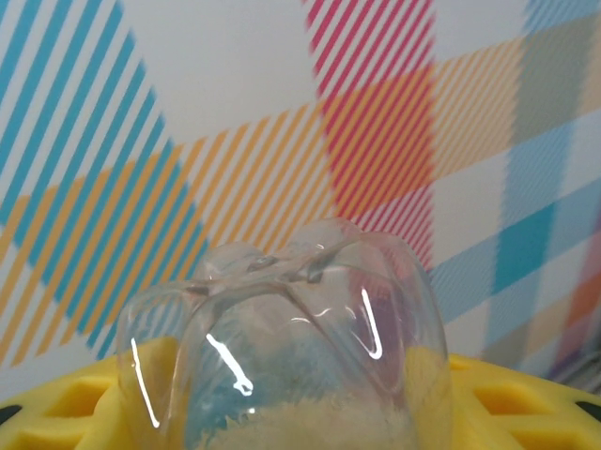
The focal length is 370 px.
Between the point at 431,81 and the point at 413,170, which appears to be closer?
the point at 431,81

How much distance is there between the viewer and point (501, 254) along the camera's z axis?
0.371m

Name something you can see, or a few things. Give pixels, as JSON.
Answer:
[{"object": "clear bottle", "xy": [282, 329]}]

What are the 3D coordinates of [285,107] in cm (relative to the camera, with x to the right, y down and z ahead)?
(-0.5, -6.7, 20.8)

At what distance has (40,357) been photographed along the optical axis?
0.208 metres

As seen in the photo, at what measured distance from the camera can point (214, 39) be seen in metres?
0.178

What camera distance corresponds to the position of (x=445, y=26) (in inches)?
9.08

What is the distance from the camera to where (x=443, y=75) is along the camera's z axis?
0.808 ft

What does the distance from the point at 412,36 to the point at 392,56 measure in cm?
1.8

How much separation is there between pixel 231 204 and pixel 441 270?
0.215 metres

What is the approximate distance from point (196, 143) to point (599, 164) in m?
0.418

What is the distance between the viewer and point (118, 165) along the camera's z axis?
0.183m

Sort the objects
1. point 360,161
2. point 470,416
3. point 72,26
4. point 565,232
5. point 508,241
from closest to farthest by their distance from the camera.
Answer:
point 470,416 < point 72,26 < point 360,161 < point 508,241 < point 565,232

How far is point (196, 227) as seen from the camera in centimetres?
21.6

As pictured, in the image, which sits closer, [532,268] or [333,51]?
[333,51]

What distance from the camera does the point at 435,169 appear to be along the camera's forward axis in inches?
10.96

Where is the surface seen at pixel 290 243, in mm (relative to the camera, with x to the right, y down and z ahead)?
(-3, 11, 245)

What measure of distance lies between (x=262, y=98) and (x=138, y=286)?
12.9 centimetres
